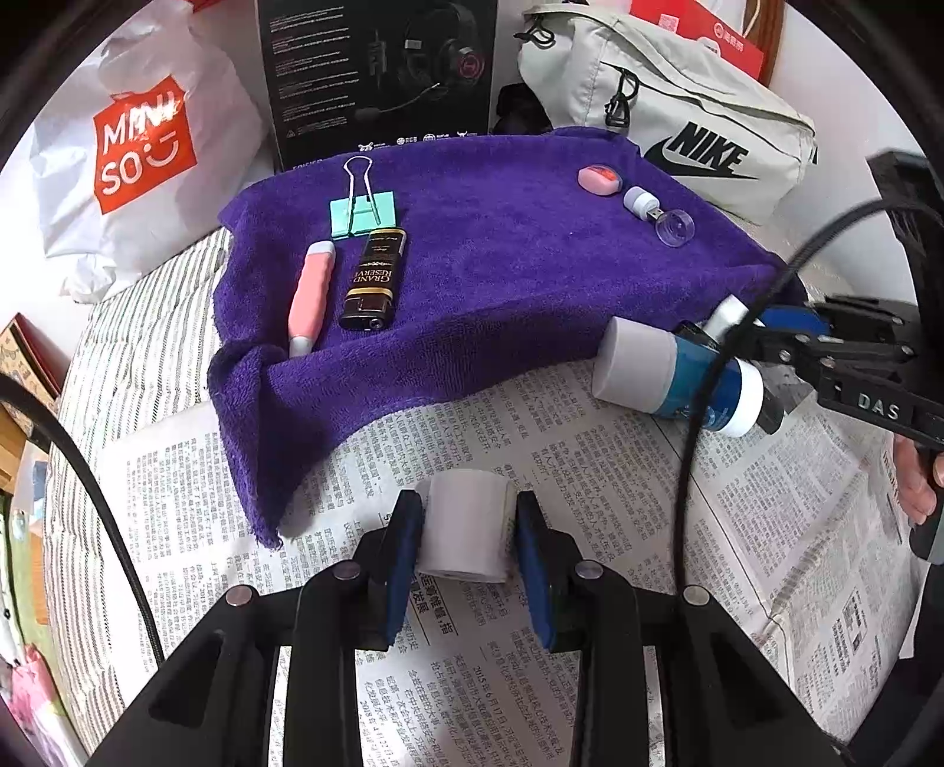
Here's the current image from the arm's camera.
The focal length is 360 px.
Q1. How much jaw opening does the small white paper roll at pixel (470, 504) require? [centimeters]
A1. About 2.7 centimeters.

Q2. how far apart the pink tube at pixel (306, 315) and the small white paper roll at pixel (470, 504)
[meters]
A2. About 0.115 meters.

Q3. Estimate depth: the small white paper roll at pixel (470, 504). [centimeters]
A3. About 10.3 centimeters.

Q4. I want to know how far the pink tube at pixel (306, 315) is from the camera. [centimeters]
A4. About 15.3 centimeters.

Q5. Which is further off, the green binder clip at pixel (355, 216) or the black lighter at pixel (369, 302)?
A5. The green binder clip.

